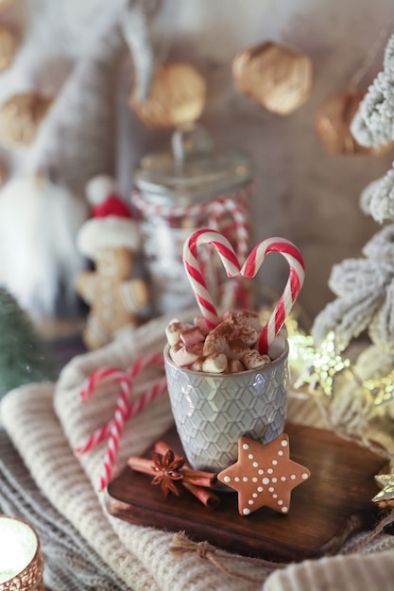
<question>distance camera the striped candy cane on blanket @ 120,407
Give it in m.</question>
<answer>0.845</answer>
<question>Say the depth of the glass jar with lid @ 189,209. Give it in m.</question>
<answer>0.963</answer>
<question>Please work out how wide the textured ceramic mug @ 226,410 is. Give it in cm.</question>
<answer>8.9</answer>
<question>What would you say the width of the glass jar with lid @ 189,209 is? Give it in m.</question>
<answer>0.108</answer>
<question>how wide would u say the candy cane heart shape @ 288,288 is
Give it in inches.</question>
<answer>1.6</answer>
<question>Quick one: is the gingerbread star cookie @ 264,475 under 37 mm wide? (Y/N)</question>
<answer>N.</answer>
